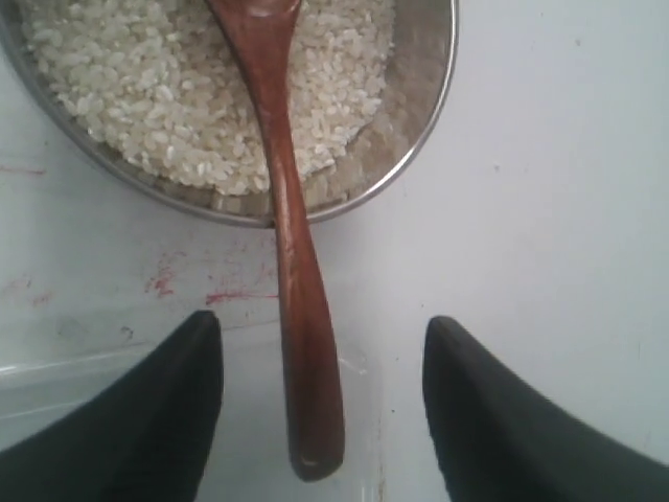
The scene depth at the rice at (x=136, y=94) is 15.4 cm.
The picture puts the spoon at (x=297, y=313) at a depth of 14.0 cm.
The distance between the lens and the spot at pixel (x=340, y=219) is 24.7 cm.
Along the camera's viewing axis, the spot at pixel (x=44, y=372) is 18.3 cm out.
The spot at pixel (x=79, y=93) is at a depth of 14.6 cm.
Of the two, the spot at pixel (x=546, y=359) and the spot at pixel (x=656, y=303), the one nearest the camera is the spot at pixel (x=546, y=359).
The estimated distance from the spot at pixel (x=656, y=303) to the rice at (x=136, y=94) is 39.2 cm.
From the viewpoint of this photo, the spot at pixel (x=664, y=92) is 39.9 cm away.
